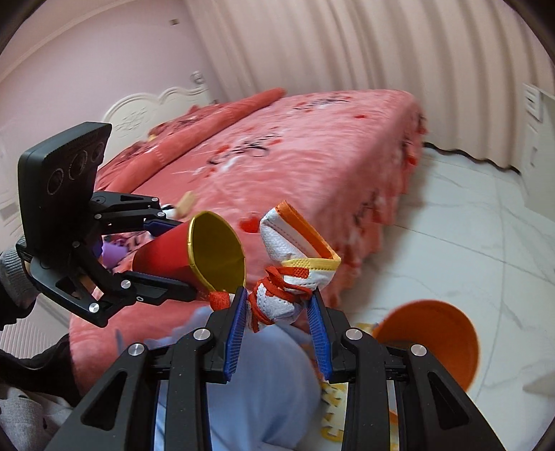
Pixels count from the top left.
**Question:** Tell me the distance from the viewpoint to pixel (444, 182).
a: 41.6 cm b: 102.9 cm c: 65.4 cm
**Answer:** b

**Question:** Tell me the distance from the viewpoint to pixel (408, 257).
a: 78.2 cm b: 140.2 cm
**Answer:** a

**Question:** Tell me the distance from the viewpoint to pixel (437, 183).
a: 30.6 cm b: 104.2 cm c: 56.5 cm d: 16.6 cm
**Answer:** b

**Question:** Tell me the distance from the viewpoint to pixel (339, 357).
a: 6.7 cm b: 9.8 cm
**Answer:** a

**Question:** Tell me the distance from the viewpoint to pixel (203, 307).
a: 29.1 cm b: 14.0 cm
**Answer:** a

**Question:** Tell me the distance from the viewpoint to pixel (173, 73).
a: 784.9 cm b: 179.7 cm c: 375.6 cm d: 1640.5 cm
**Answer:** b

